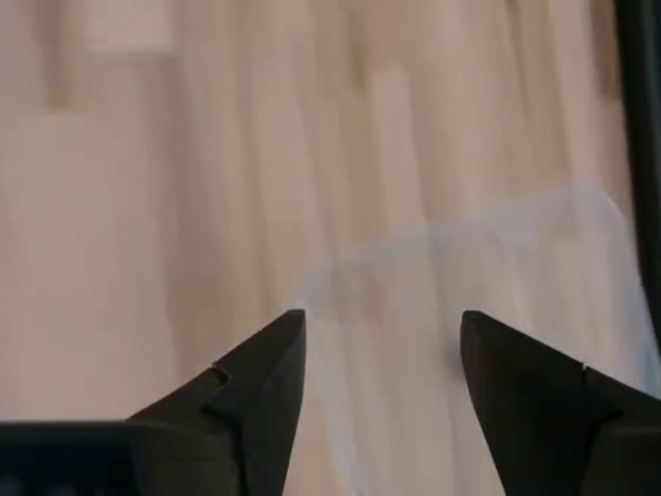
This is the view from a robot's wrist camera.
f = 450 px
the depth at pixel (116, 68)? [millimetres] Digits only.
227
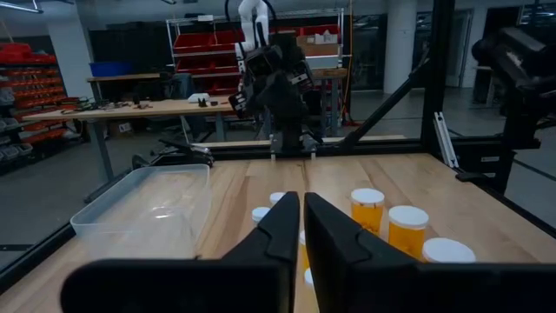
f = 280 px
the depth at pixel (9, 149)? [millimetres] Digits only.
3403
